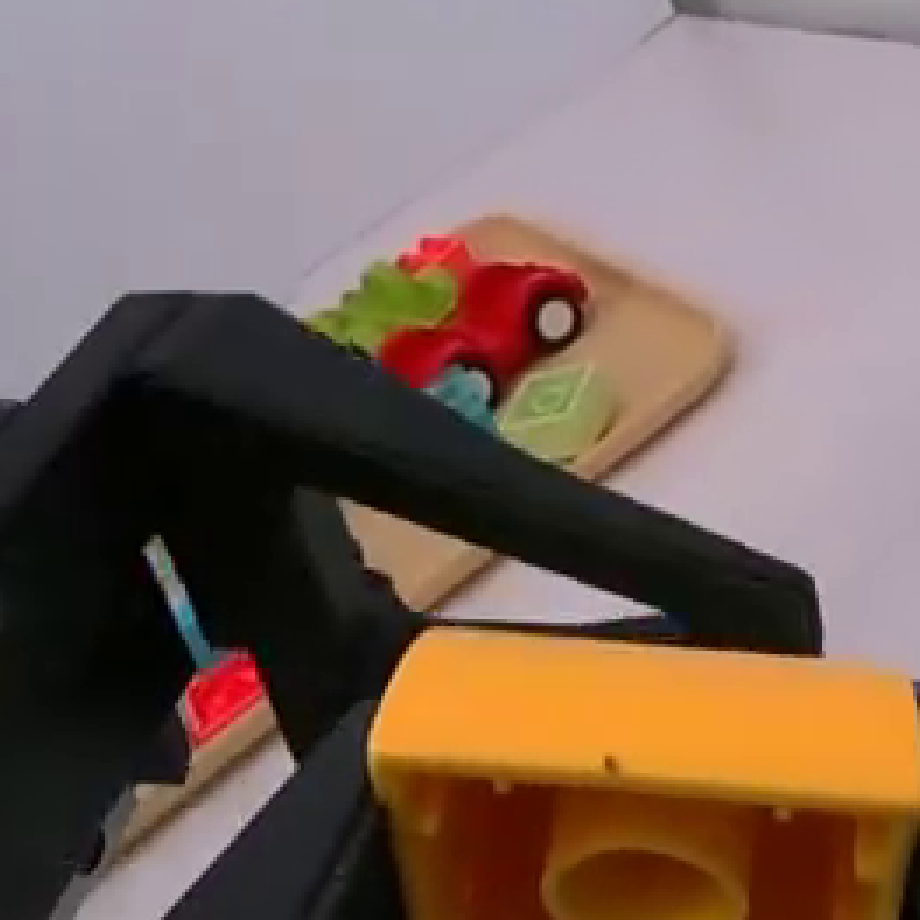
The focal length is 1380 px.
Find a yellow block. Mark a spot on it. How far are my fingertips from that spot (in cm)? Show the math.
Where the fingertips would meet: at (647, 767), depth ≈ 9.5 cm
Yellow block: at (652, 841), depth ≈ 7.9 cm
Forward = object depth − fingertip depth = 7.9 − 9.5 = -1.6 cm
Right of the fingertips ≈ 0.0 cm
Down from the fingertips ≈ -0.2 cm
Distance = √(forward² + right² + down²) = √((-1.6)² + 0.0² + (-0.2)²) = 1.6 cm
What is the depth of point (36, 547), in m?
0.14
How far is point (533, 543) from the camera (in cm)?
14.8
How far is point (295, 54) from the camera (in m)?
0.78
